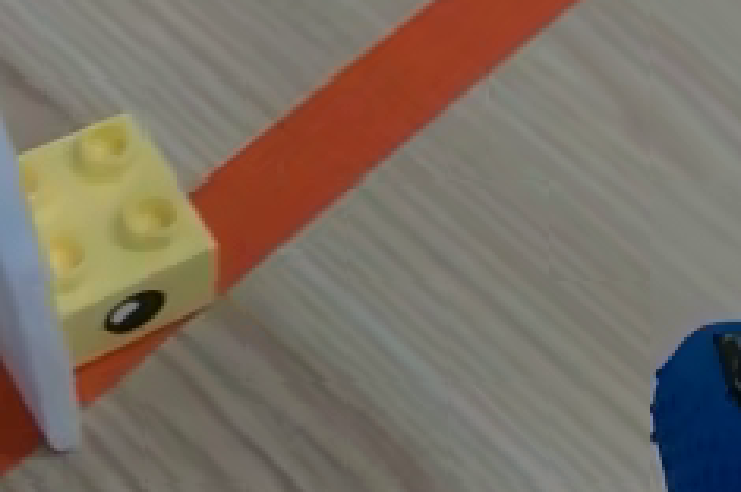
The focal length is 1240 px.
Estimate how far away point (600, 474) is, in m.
0.20
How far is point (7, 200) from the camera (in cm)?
14.7
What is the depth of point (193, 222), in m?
0.20
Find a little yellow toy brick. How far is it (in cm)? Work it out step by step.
Position in the image: (111, 222)
Endpoints: (77, 133), (154, 330)
Size in the image = sqrt((154 - 77)^2 + (330 - 133)^2) = 212 px
Real size: about 3.5 cm
Distance = focal length * real size / size in the image = 1240 * 3.5 / 212 = 20.5 cm
